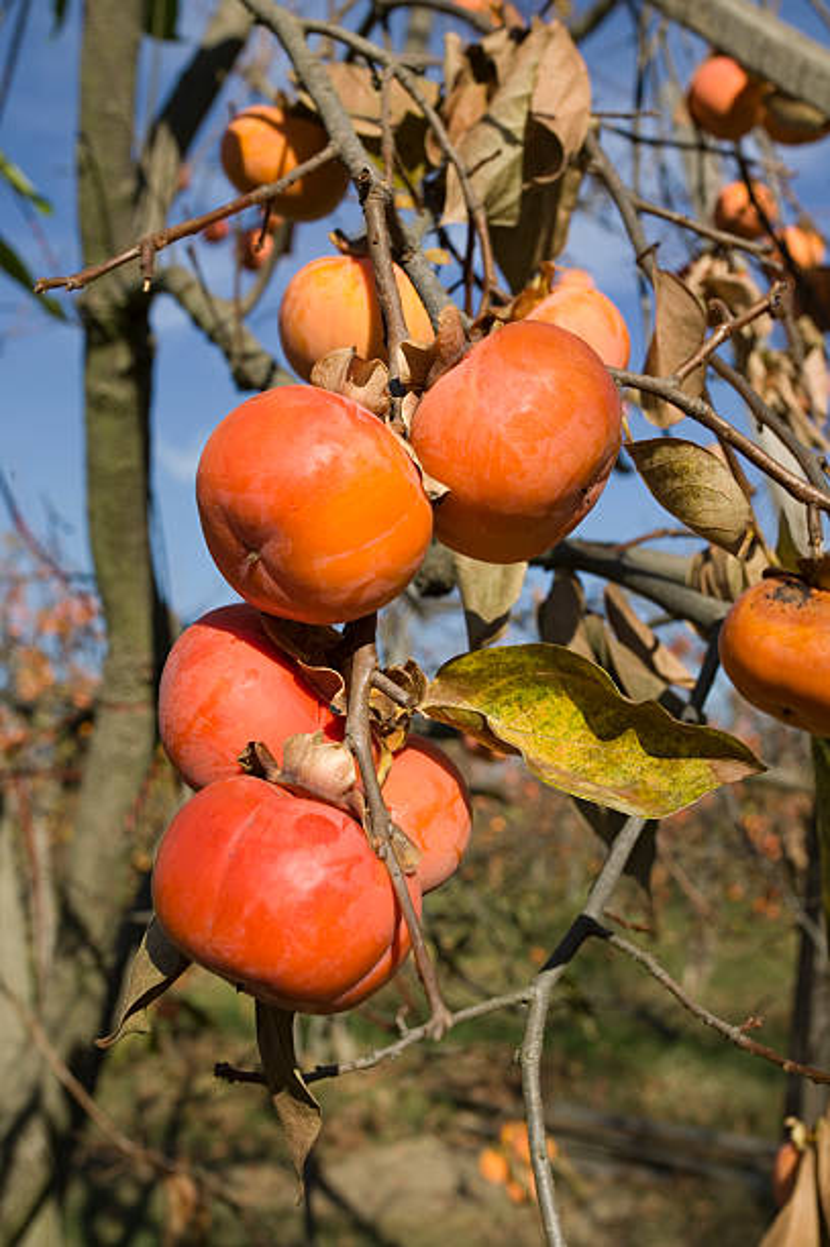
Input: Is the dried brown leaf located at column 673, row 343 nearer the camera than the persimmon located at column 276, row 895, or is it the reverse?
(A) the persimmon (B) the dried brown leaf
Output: (A) the persimmon
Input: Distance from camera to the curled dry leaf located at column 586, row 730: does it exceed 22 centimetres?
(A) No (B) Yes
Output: (B) Yes
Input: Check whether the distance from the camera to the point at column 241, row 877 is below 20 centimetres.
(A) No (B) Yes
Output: (A) No
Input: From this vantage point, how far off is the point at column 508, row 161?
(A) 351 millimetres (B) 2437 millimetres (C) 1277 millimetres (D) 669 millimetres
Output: (D) 669 millimetres
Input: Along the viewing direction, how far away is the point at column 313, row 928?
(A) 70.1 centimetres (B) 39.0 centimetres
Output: (B) 39.0 centimetres
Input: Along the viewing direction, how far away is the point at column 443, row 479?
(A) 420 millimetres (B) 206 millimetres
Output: (A) 420 millimetres
